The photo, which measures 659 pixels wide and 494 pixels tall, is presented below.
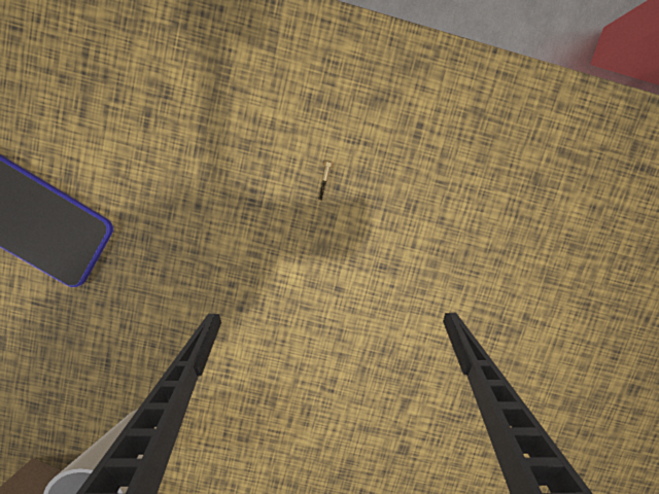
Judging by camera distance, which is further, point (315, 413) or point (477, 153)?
point (315, 413)

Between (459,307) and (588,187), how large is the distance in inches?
6.60

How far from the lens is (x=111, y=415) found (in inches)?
13.48

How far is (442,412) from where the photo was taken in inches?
13.65

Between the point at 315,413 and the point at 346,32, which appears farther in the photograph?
the point at 315,413

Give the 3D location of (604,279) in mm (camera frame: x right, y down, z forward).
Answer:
(277, 33, 328)

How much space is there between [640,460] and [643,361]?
0.117m

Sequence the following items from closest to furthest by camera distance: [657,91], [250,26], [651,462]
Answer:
[250,26] → [651,462] → [657,91]

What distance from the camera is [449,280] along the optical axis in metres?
0.326

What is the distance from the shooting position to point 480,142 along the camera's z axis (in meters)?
0.307

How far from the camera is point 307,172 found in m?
0.309

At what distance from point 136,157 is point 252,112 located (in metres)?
0.117

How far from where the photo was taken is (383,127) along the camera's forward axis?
304 millimetres

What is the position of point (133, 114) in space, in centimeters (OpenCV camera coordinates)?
(-18.0, -12.2, 30.0)

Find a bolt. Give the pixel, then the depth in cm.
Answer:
[324,178], 30.4 cm

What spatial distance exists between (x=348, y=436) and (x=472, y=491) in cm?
15.3

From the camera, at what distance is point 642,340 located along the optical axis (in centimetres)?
33.8

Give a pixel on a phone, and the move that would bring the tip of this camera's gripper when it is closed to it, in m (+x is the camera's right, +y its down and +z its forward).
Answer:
(48, 226), offset (-0.264, -0.052, 0.150)

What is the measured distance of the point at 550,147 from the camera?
30.9cm
